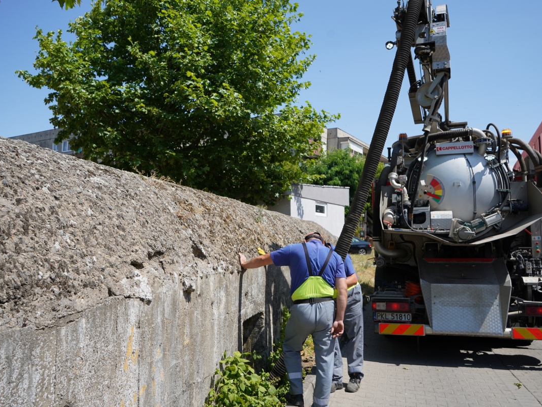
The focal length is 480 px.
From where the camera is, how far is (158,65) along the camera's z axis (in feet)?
42.3

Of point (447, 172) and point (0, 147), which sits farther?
point (447, 172)

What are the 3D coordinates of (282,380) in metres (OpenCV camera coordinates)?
(0.12, 1.90, 5.21)

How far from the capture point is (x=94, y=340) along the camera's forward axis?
2639 mm

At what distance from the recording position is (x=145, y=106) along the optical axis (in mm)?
12872

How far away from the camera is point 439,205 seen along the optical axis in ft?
25.0

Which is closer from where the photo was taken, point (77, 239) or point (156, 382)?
point (77, 239)

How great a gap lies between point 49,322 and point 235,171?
39.7ft

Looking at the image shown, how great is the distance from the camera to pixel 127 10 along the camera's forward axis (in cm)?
1410

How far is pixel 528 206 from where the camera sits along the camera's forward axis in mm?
7386

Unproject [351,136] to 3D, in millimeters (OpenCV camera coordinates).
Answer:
(10574, -8767, 63844)

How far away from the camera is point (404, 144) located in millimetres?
8334

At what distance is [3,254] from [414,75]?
7902 millimetres

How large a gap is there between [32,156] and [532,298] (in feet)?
22.8

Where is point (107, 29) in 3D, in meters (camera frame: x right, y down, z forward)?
(-4.99, -5.28, 14.73)

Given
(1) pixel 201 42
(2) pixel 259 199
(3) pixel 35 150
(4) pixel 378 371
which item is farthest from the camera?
(2) pixel 259 199

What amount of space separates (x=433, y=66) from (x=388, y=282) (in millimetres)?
3733

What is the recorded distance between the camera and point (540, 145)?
13.2m

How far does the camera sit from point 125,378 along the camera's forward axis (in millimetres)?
2925

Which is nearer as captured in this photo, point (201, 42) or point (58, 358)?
point (58, 358)

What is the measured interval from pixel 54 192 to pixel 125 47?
12821mm

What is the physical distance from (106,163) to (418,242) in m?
8.97

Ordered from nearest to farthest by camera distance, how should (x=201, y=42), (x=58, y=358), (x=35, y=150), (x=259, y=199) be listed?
(x=58, y=358) → (x=35, y=150) → (x=201, y=42) → (x=259, y=199)
